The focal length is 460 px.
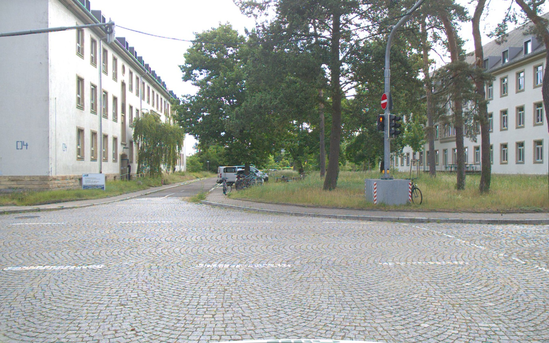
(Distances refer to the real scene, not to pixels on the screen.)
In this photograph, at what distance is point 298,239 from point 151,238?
10.7 feet

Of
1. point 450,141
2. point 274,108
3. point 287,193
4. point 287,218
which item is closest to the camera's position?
point 287,218

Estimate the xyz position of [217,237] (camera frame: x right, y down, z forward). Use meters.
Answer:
(-1.35, 1.45, 10.17)

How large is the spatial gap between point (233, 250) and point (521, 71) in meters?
47.9

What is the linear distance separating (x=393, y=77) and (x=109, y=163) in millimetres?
27951

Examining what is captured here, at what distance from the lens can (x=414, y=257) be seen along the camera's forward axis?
26.3 ft

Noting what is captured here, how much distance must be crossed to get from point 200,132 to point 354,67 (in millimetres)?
14662

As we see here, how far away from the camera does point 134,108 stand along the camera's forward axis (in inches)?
1924

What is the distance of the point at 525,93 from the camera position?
153ft

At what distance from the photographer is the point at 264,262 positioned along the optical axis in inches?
302

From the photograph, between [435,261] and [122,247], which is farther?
[122,247]

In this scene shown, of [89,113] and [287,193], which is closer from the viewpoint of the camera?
[287,193]

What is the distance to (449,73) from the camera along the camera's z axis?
19719 mm

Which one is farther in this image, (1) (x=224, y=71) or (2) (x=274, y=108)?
(1) (x=224, y=71)

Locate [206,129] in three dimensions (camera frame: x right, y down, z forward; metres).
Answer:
(-5.73, -2.92, 36.19)

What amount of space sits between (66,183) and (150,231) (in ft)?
70.9

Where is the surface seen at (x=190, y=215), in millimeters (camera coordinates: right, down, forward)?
(-3058, 1529, 15976)

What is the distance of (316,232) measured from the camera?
436 inches

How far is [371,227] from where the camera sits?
1212cm

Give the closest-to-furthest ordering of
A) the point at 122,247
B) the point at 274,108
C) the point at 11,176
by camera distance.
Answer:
the point at 122,247
the point at 274,108
the point at 11,176

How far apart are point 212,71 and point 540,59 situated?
103 ft

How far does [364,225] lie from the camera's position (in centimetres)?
1259

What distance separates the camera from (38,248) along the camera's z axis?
29.4ft
